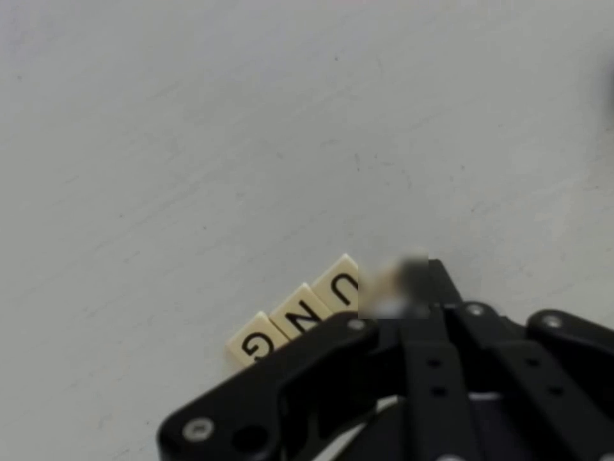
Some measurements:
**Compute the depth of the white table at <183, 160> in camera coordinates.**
Close to 174 mm.

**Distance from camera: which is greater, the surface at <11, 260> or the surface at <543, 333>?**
The surface at <11, 260> is further away.

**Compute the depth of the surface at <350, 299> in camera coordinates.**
Estimated at 179 mm.

